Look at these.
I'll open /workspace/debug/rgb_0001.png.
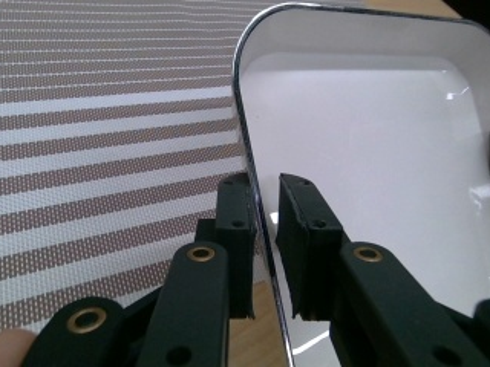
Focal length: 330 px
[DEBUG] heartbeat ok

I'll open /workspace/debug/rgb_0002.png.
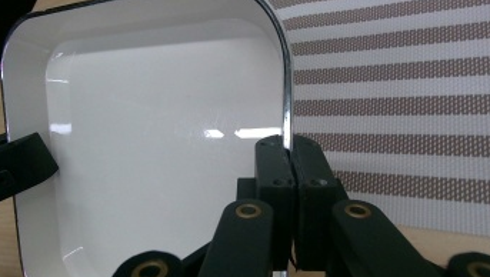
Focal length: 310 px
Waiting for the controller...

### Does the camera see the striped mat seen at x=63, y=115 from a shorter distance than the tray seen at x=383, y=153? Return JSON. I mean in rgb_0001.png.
{"estimate": false}

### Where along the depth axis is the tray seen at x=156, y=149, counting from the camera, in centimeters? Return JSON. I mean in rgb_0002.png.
{"estimate_cm": 14.1}

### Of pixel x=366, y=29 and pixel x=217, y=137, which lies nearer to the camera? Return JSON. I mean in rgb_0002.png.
{"estimate": "pixel x=217, y=137"}

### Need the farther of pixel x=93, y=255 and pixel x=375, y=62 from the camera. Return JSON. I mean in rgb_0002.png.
{"estimate": "pixel x=375, y=62"}

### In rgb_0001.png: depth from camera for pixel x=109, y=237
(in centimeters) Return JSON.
{"estimate_cm": 16.9}

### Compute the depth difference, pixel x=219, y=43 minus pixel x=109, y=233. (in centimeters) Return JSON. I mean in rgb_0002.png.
{"estimate_cm": -3.0}

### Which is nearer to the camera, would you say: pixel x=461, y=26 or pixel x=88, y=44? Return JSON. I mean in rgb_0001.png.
{"estimate": "pixel x=461, y=26"}

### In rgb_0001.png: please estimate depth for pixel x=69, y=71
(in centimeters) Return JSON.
{"estimate_cm": 22.8}

